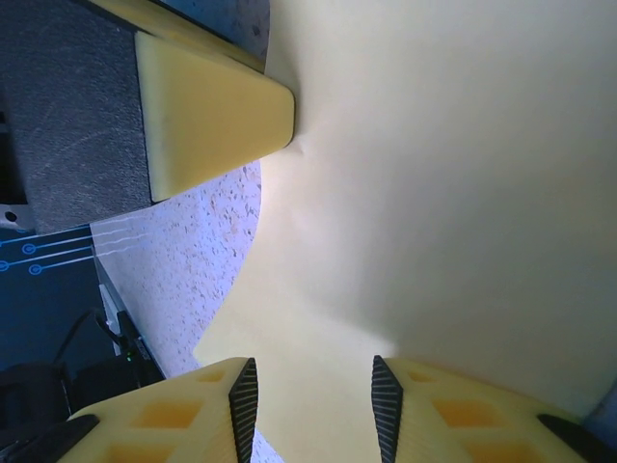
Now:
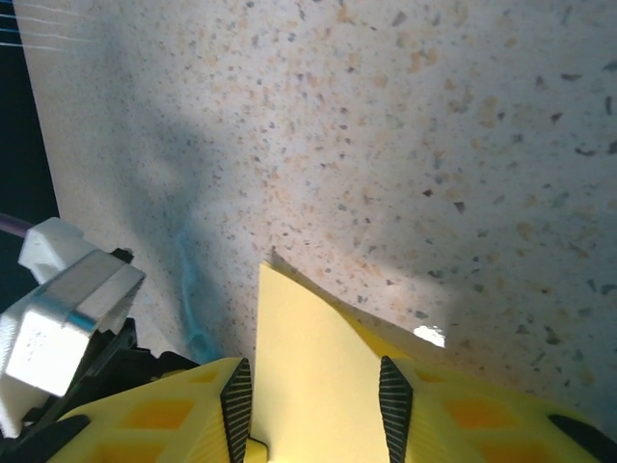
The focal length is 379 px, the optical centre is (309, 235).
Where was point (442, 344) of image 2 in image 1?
moved
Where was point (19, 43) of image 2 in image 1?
out of view
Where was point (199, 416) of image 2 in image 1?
on the gripper
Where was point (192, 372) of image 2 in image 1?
on the gripper
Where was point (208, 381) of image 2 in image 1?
on the gripper
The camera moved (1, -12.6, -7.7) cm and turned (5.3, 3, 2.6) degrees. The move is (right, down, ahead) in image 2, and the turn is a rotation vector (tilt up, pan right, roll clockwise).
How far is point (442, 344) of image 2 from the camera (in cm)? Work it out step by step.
In image 1: it moved, so can't triangulate
Depth by eye ≈ 9.6 cm
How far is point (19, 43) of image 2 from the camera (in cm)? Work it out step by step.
In image 1: out of view, so can't triangulate
Depth by eye ≈ 55.0 cm
